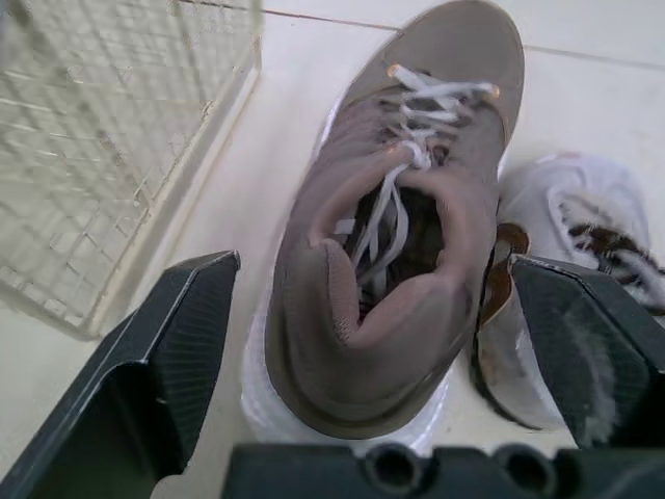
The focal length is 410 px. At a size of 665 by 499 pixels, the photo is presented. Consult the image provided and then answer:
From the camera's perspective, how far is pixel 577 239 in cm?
16.3

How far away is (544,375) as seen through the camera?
85mm

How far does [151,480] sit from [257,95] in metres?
0.234

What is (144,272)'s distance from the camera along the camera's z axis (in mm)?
196

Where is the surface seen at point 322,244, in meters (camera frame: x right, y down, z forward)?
(-0.002, -0.001, 0.099)

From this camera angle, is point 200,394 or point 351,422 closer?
point 200,394

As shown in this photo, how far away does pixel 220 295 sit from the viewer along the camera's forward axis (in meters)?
0.088

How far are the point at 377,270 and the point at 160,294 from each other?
0.062 meters

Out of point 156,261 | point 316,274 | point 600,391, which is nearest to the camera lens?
point 600,391

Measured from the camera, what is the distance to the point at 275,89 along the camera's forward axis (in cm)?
25.9

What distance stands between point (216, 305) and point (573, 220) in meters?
0.154

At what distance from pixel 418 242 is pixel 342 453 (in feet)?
0.236

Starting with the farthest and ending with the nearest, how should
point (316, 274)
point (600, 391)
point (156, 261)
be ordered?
point (156, 261) > point (316, 274) > point (600, 391)

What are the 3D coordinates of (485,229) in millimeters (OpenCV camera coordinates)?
(41, -6, 109)

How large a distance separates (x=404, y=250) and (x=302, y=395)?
4.8 cm

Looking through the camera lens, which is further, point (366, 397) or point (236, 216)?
point (236, 216)

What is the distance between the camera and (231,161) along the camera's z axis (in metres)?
0.233

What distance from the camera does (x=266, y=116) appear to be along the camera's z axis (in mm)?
249

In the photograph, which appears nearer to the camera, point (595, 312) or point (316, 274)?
point (595, 312)

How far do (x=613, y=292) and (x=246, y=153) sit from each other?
7.98 inches

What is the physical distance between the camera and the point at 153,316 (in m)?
0.067

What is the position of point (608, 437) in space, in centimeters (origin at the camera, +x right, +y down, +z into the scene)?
(4.6, 3.1, 6.6)

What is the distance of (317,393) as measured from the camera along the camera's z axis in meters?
0.100
